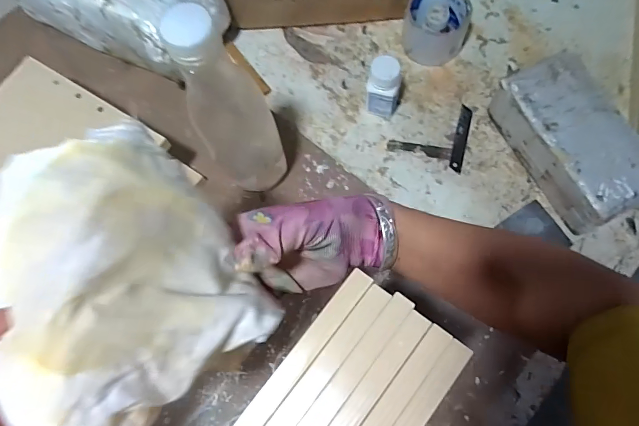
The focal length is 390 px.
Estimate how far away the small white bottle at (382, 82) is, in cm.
49.7
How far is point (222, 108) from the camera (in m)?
0.343
